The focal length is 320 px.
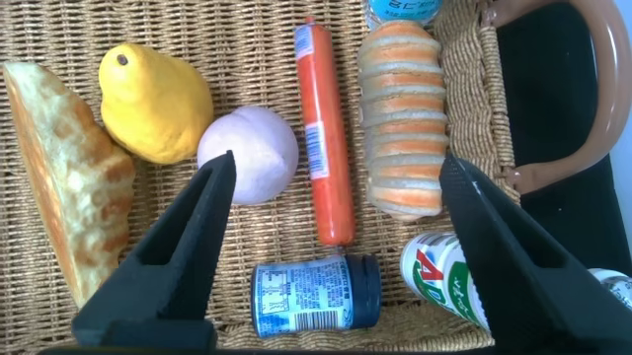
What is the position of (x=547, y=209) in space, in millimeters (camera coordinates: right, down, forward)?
(198, 24, 269)

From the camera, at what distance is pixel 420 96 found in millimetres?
223

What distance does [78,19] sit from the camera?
0.250 m

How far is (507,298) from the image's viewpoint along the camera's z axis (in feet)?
0.292

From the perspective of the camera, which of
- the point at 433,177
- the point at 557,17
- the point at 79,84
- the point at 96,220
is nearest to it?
the point at 96,220

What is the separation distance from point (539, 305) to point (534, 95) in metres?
0.258

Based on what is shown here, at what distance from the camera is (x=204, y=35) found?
10.07 inches

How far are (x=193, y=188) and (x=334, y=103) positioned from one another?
149 mm

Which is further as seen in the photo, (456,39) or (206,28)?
(206,28)

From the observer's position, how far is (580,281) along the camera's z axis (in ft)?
0.258

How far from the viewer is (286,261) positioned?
0.252m

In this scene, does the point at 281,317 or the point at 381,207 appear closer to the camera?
the point at 281,317

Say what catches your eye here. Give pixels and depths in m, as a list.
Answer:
- red sausage (324,133): 0.232 m

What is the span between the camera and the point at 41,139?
17.8 centimetres

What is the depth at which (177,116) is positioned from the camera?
197 mm

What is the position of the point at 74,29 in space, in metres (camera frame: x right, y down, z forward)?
(-0.188, -0.120, 0.250)

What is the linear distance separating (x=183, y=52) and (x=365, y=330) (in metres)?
0.249

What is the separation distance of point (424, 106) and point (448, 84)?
0.036 metres
